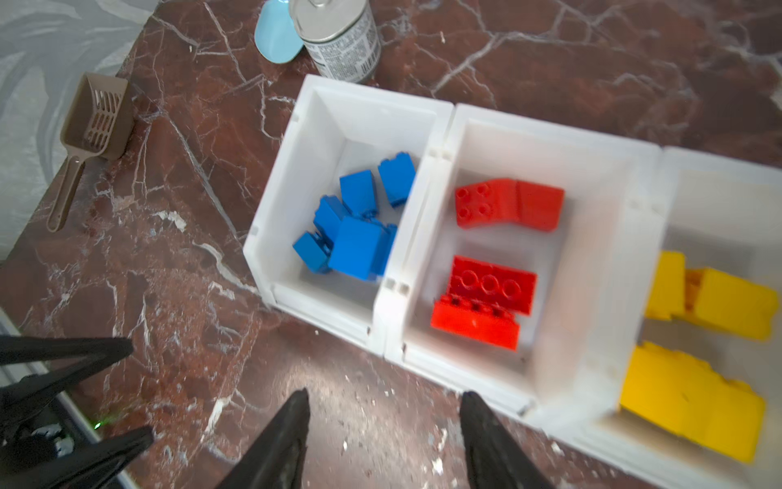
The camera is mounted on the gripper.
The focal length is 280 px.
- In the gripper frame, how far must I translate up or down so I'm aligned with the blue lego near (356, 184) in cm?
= 1.8 up
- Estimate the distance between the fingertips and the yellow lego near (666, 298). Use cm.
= 21.1
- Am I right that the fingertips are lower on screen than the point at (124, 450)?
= No.
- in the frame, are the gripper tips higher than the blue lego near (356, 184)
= No.
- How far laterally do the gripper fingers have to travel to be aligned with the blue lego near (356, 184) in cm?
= 2.0 to the left
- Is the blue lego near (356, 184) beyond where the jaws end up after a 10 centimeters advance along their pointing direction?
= Yes.
